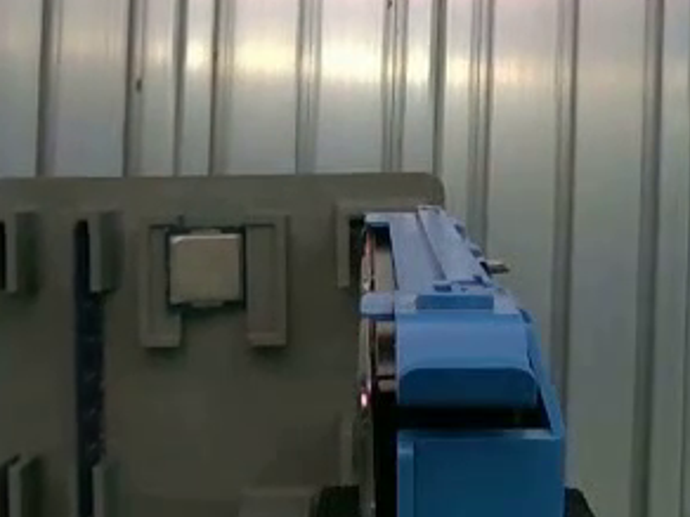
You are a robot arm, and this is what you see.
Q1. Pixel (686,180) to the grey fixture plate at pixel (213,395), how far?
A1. 9.4 inches

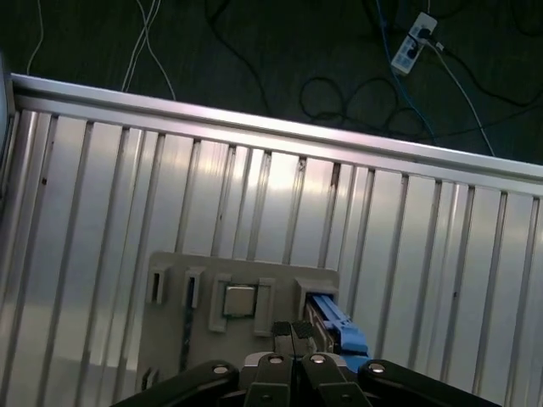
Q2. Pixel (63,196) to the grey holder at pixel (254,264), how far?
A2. 8.9 inches

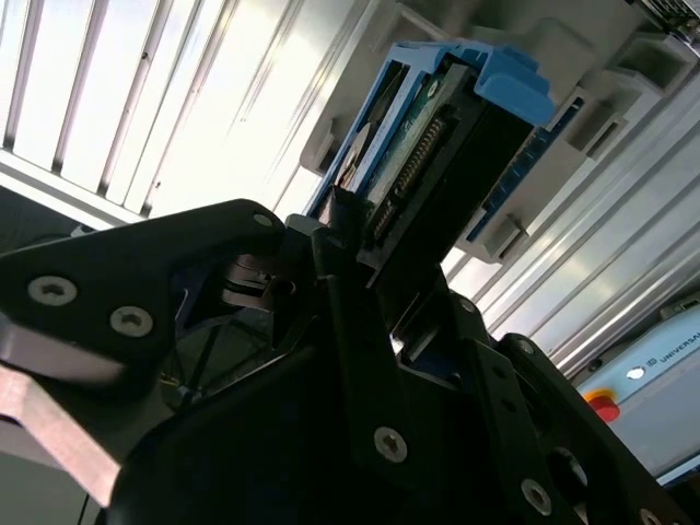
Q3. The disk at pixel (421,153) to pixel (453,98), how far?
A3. 0.6 inches

